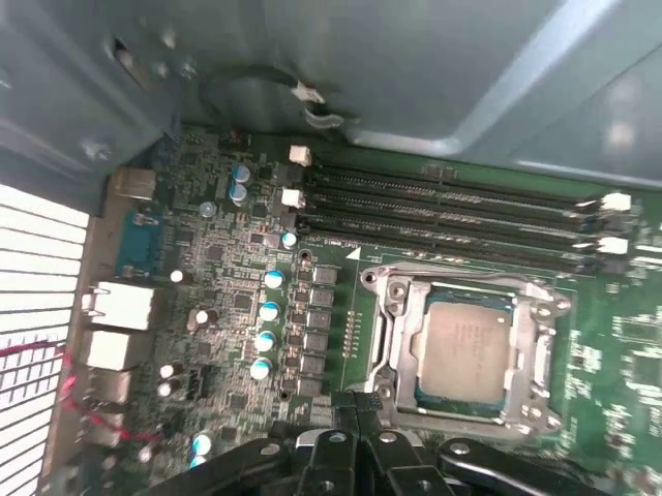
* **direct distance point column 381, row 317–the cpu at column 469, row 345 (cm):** 4.3
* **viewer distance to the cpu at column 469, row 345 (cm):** 19.1
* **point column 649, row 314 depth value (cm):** 20.3
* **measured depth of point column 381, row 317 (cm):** 19.5
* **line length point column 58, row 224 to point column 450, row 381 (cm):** 17.4
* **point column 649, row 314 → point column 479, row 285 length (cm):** 8.9
